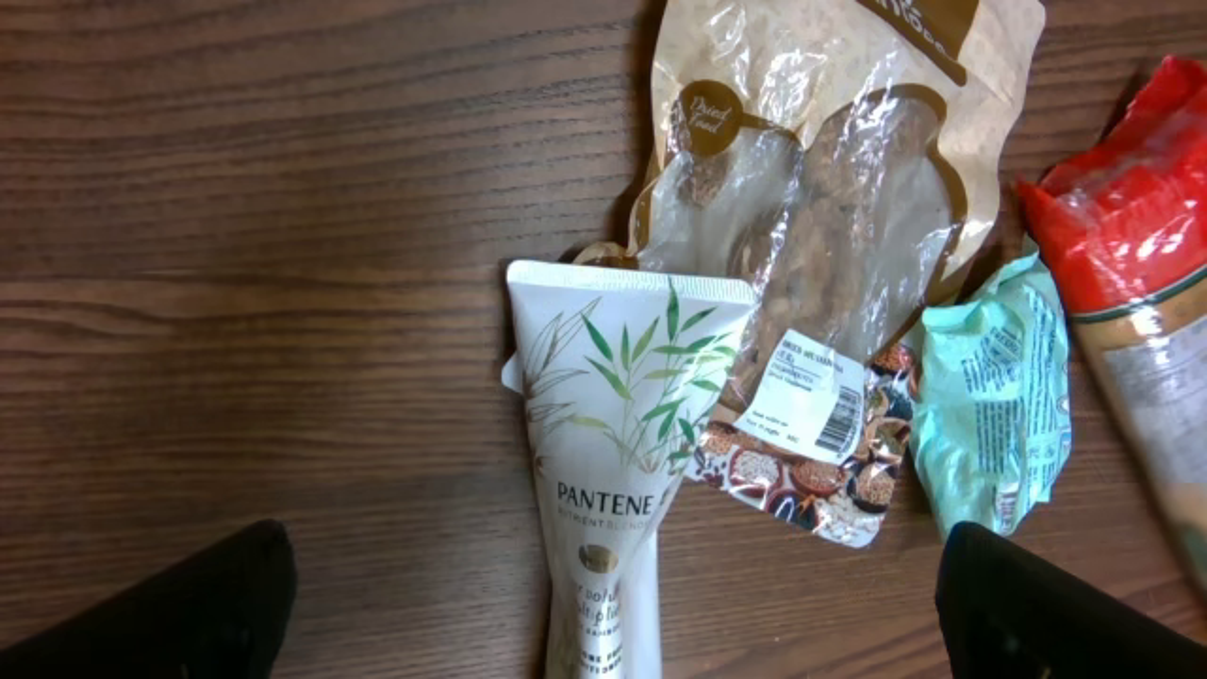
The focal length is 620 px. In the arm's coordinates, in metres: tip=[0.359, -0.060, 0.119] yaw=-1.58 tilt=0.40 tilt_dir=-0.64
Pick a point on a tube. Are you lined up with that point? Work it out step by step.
Tube: pixel (627, 332)
Going straight down, the gripper lands at: (523, 394)
Gap right in the picture ≈ 0.033 m
Gap up in the picture ≈ 0.021 m
Picture right, in the arm's axes = (cos(yaw), sin(yaw)) = (cos(-1.58), sin(-1.58)) = (-0.009, -1.000)
Picture up, in the arm's axes = (-sin(yaw), cos(yaw)) = (1.000, -0.009)
Move = gap right × picture right + gap up × picture up = 0.033 × (-0.009, -1.000) + 0.021 × (1.000, -0.009) = (0.021, -0.033) m
New position = tip + move = (0.359, -0.060) + (0.021, -0.033) = (0.380, -0.093) m
Distance to move = √(0.021² + (-0.033)²) = 0.039 m
Lined up (within 0.02 m)? 0.039 ≥ 0.02, so no
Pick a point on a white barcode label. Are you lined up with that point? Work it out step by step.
White barcode label: pixel (802, 415)
Going straight down, the gripper lands at: (523, 394)
Gap right in the picture ≈ 0.098 m
Gap up in the picture ≈ -0.010 m
Picture right, in the arm's axes = (cos(yaw), sin(yaw)) = (cos(-1.58), sin(-1.58)) = (-0.009, -1.000)
Picture up, in the arm's axes = (-sin(yaw), cos(yaw)) = (1.000, -0.009)
Move = gap right × picture right + gap up × picture up = 0.098 × (-0.009, -1.000) + (-0.010) × (1.000, -0.009) = (-0.011, -0.098) m
New position = tip + move = (0.359, -0.060) + (-0.011, -0.098) = (0.348, -0.158) m
Distance to move = √((-0.011)² + (-0.098)²) = 0.099 m
Lined up (within 0.02 m)? 0.099 ≥ 0.02, so no
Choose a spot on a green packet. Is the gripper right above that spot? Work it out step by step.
Green packet: pixel (991, 414)
Going straight down, the gripper lands at: (523, 394)
Gap right in the picture ≈ 0.182 m
Gap up in the picture ≈ -0.014 m
Picture right, in the arm's axes = (cos(yaw), sin(yaw)) = (cos(-1.58), sin(-1.58)) = (-0.009, -1.000)
Picture up, in the arm's axes = (-sin(yaw), cos(yaw)) = (1.000, -0.009)
Move = gap right × picture right + gap up × picture up = 0.182 × (-0.009, -1.000) + (-0.014) × (1.000, -0.009) = (-0.016, -0.182) m
New position = tip + move = (0.359, -0.060) + (-0.016, -0.182) = (0.343, -0.242) m
Distance to move = √((-0.016)² + (-0.182)²) = 0.183 m
Lined up (within 0.02 m)? 0.183 ≥ 0.02, so no
